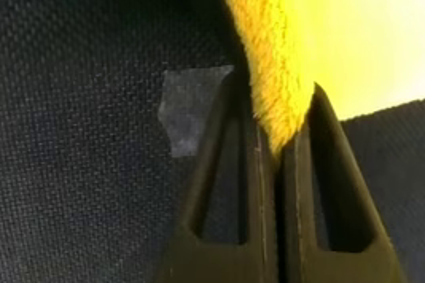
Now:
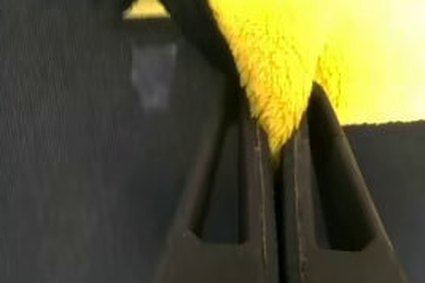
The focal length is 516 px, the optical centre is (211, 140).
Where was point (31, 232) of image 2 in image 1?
out of view
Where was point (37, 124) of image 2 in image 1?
[3, 184]
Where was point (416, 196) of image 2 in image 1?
out of view
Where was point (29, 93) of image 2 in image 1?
out of view
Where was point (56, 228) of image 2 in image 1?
out of view
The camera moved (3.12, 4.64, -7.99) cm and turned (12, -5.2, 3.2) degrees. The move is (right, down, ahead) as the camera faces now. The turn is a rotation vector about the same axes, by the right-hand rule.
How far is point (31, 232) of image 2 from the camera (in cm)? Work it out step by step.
Match in image 1: out of view, so can't triangulate
Estimated depth ≈ 21.4 cm
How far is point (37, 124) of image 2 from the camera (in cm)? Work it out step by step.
Match in image 1: (3, 184)
Lens distortion: small
With the camera's turn undone = (3, 184) rotated by (-12, 5.2, -3.2) degrees = (54, 304)
Disparity in y = 304 - 124 = 180 px
Pixels from centre = 304 - 140 = 164 px
Depth = (focal length * move down - pixels from centre * move ahead) / disparity = (516 * 4.64 - 164 * (-7.99)) / 180 = (2394.24 - (-1310.36)) / 180 = 3704.6 / 180 = 20.6 cm
